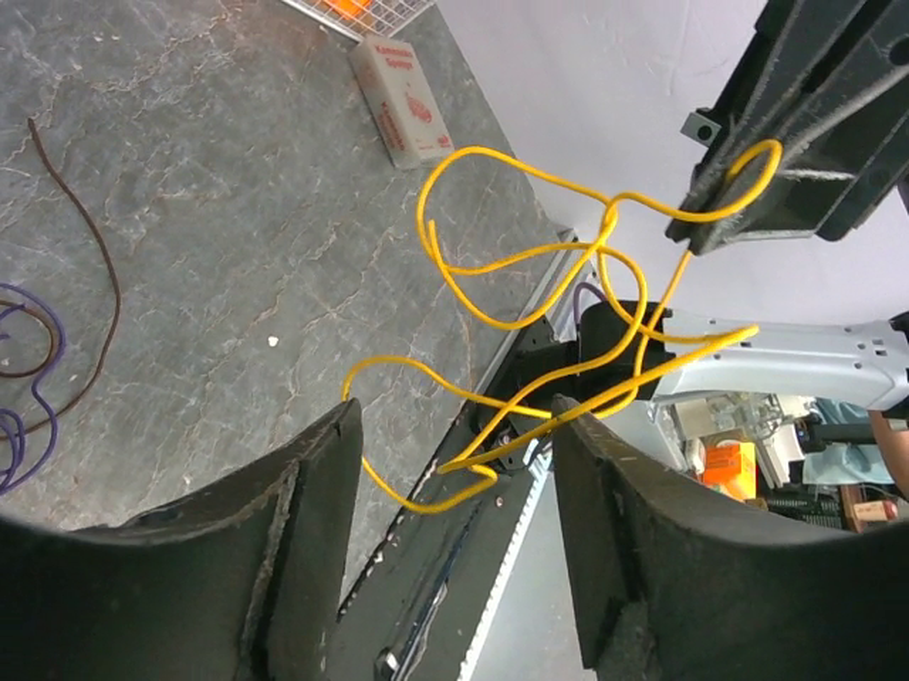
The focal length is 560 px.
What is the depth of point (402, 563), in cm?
38.6
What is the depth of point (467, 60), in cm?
68.9
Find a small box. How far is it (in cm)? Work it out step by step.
Position in the image: (387, 67)
Opposite edges: (372, 35), (426, 159)
Span in pixels = sqrt((426 - 372)^2 + (159 - 35)^2) = 135 px
Physical span ≈ 11.3 cm
Depth = focal length * physical span / span in pixels = 560 * 11.3 / 135 = 46.9 cm
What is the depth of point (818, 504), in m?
2.94
